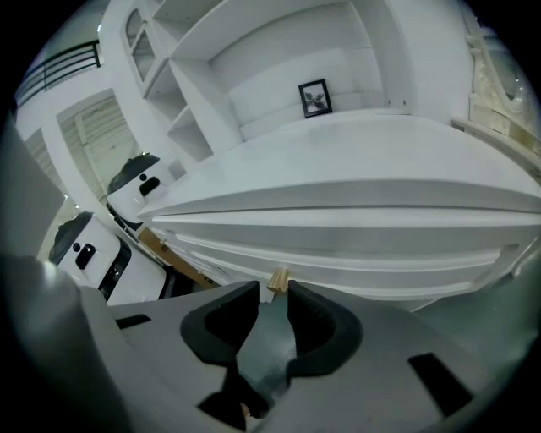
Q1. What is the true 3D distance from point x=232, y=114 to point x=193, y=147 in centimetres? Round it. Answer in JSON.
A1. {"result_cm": 32}

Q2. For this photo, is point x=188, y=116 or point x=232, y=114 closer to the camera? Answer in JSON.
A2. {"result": "point x=188, y=116"}

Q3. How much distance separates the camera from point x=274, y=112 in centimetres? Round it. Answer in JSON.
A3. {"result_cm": 52}

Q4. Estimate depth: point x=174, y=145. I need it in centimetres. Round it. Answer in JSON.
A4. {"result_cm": 58}

